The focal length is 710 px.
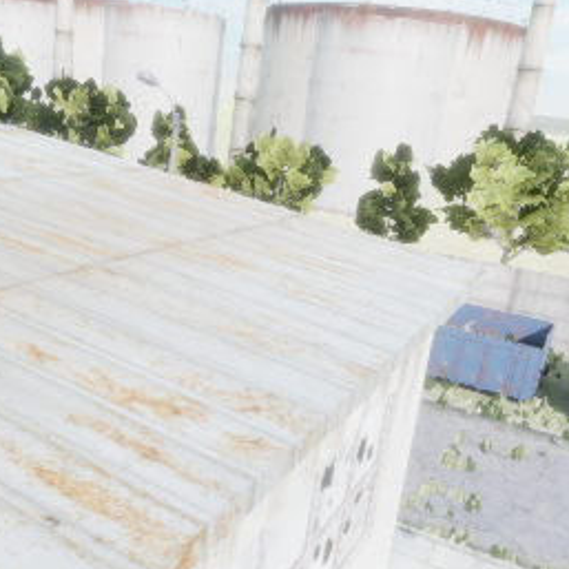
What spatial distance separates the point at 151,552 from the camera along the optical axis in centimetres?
294

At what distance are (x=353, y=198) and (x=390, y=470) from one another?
58.9 meters

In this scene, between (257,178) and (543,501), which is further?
(257,178)

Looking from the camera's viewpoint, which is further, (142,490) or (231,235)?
(231,235)

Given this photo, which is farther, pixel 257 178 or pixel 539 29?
pixel 539 29

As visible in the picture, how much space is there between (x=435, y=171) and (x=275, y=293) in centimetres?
3364

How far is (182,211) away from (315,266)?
85.0 inches

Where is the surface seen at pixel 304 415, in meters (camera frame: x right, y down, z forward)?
(0.11, 0.84, 4.47)

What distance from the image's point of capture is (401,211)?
4051 cm

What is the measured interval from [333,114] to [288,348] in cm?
6298

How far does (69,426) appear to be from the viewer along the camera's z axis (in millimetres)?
3723

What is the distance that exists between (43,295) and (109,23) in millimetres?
76888

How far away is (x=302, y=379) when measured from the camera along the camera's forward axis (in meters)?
4.98

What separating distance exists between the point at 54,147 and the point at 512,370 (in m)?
20.3

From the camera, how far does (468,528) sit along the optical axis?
18299 millimetres

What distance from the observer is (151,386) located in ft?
14.3

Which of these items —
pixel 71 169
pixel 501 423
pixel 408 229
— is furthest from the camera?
pixel 408 229

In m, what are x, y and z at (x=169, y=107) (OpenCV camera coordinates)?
(-12.37, -18.50, 75.09)

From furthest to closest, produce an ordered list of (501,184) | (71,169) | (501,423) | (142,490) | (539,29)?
(539,29), (501,184), (501,423), (71,169), (142,490)

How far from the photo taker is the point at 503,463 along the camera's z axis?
22.1 meters

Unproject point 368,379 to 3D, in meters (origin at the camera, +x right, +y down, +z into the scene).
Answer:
(0.61, 0.72, 5.30)

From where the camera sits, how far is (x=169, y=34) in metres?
73.1

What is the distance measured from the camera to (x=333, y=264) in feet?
26.9
